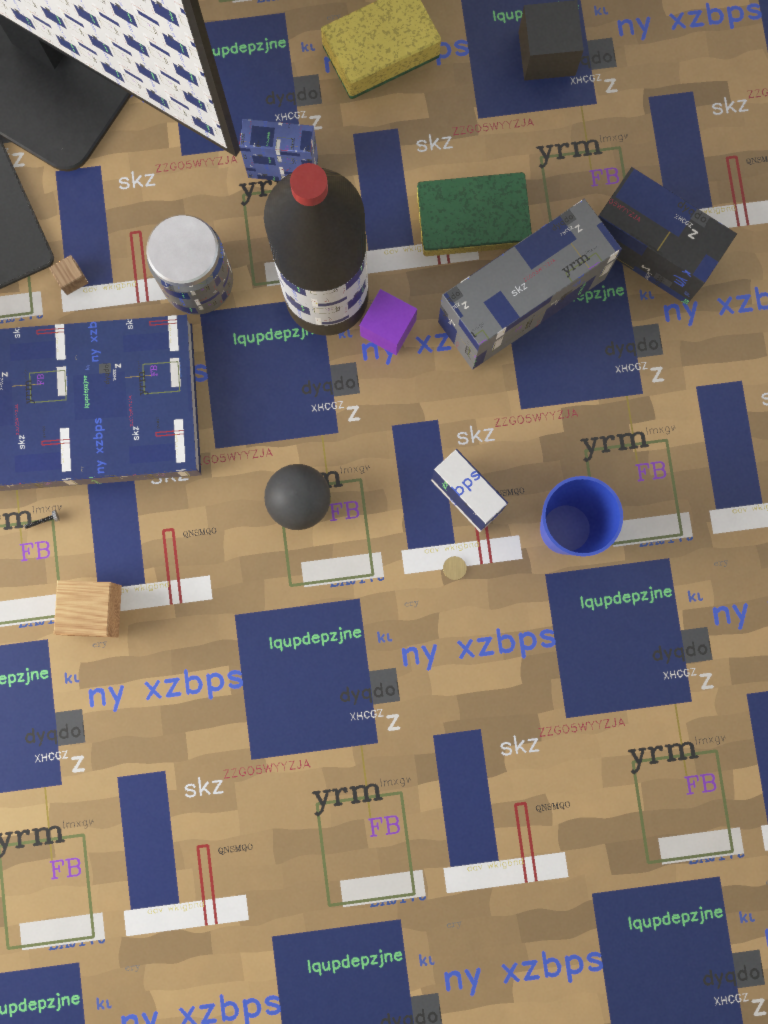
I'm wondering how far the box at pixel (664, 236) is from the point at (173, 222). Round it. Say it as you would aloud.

Forty-nine centimetres.

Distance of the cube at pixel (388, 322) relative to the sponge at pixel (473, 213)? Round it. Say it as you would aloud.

Fifteen centimetres.

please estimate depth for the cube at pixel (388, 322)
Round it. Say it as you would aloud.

One hundred twenty-six centimetres.

